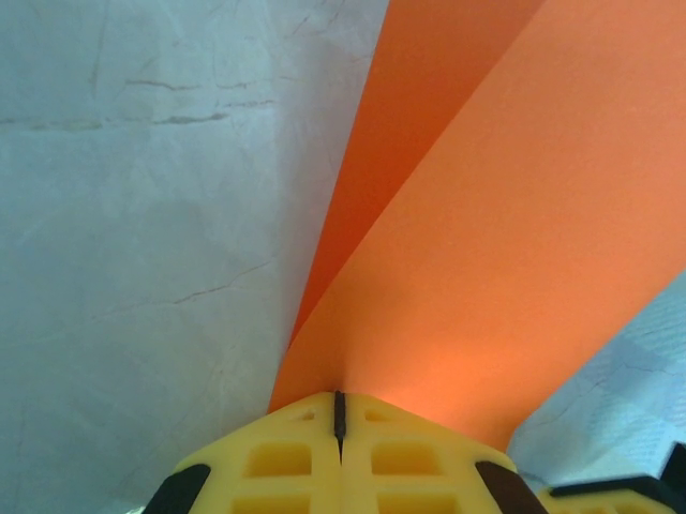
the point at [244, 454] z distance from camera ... 6.7 cm
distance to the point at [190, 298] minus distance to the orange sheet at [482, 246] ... -3.1 cm
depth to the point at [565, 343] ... 14.5 cm
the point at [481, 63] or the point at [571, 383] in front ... the point at [481, 63]
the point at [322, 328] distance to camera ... 8.3 cm
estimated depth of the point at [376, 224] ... 8.1 cm
